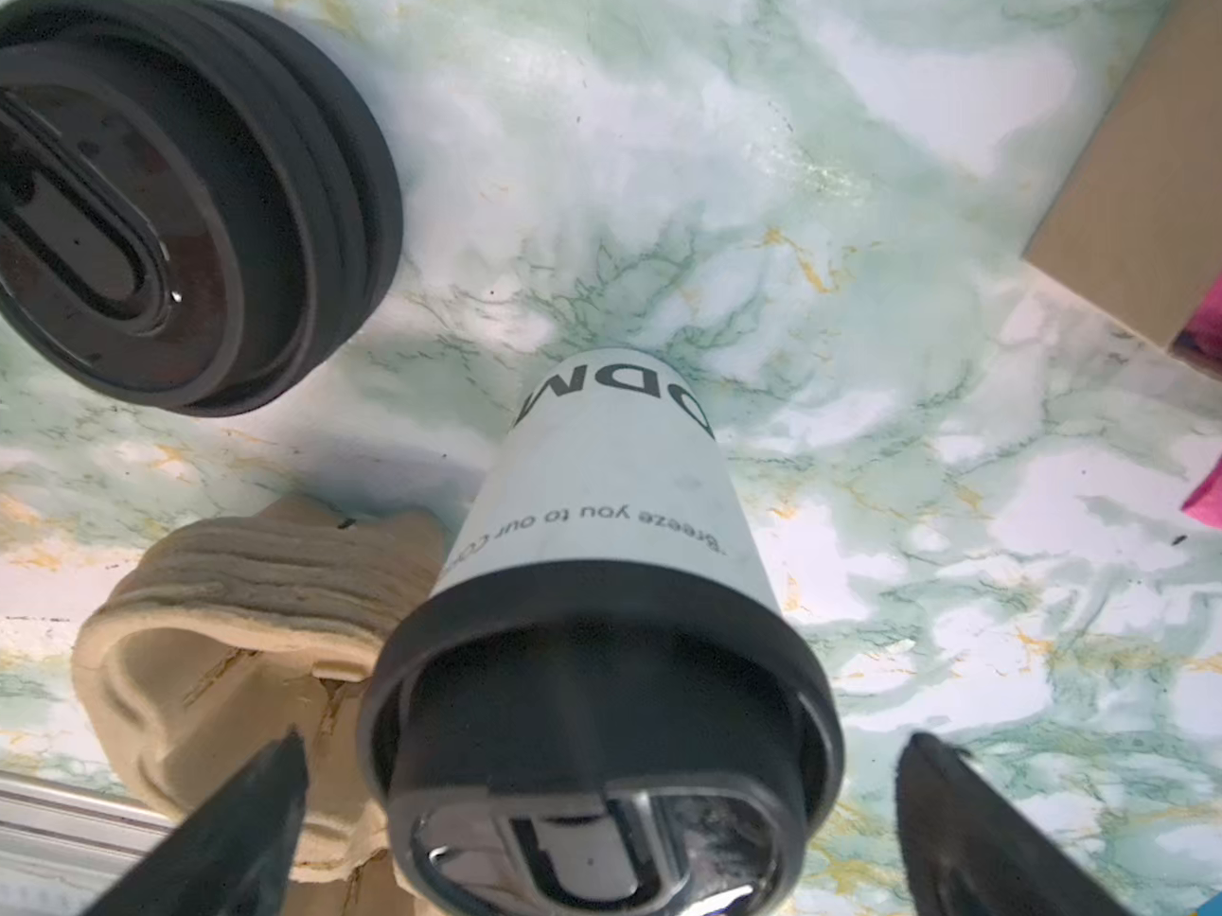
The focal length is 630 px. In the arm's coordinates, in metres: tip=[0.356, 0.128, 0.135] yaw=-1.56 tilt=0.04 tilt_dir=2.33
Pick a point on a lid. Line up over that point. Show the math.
Lid: at (606, 764)
Spot straight below the gripper: (590, 771)
Error right in the image ≈ 0.003 m
Error up in the image ≈ 0.013 m
Image right, in the arm's axes = (cos(yaw), sin(yaw)) = (cos(-1.56), sin(-1.56)) = (0.011, -1.000)
Image up, in the arm's axes = (-sin(yaw), cos(yaw)) = (1.000, 0.011)
Move = error right × image right + error up × image up = 0.003 × (0.011, -1.000) + 0.013 × (1.000, 0.011) = (0.013, -0.003) m
Goal = tip + move = (0.356, 0.128) + (0.013, -0.003) = (0.369, 0.125) m
Length of the move = √(0.013² + (-0.003)²) = 0.013 m
Lined up before the move (within 0.02 m)? 0.013 < 0.02, so yes
